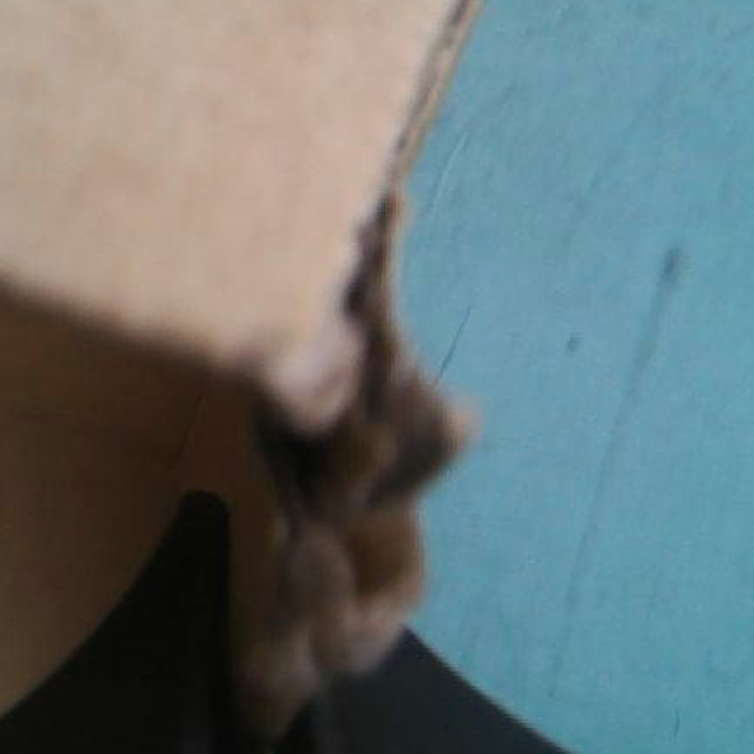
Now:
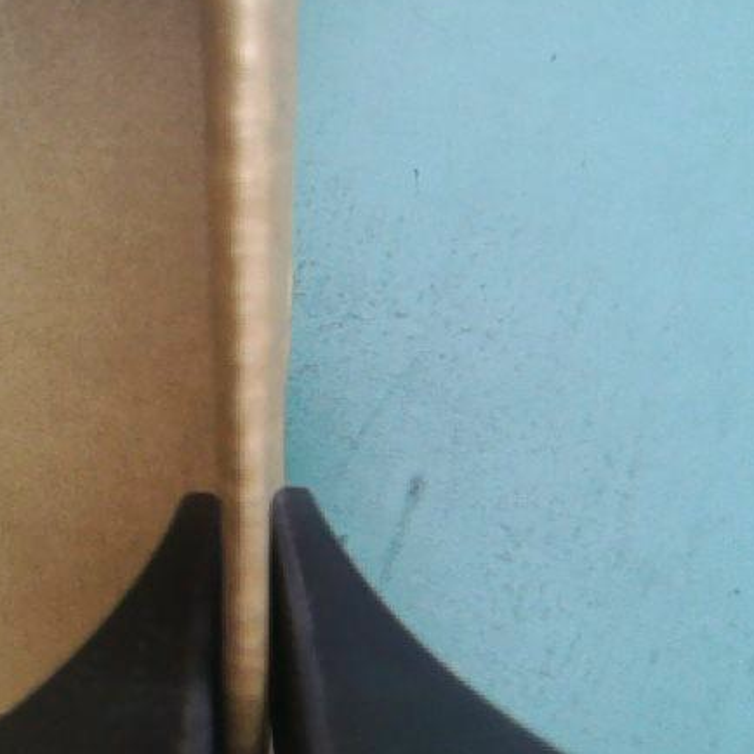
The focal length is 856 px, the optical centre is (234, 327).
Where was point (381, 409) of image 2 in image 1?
[622, 152]
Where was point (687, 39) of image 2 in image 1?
out of view
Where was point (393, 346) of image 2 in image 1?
[639, 60]
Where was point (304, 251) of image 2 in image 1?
out of view
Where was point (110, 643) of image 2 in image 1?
on the gripper
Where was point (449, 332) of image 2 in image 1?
[718, 40]
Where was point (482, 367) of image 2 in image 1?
out of view
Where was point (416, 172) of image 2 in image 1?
out of view
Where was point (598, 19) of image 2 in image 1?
out of view
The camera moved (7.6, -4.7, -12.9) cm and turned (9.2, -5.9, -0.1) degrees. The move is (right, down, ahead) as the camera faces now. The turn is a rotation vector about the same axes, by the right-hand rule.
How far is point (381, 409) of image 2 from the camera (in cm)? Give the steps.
Match in image 1: (622, 152)
Lens distortion: small
With the camera's turn undone = (622, 152) rotated by (-9.2, 5.9, 0.1) degrees = (725, 287)
Disparity in x = 725 − 381 = 344 px
Pixels from centre = 725 − 234 = 491 px
Depth = (focal length × move right − pixels from centre × move ahead) / disparity = (856 × 7.6 − 491 × (-12.9)) / 344 = (6505.6 − (-6333.9)) / 344 = 12839.5 / 344 = 37.3 cm
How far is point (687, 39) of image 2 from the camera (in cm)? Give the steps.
Match in image 1: out of view, so can't triangulate
Estimated depth ≈ 41.2 cm
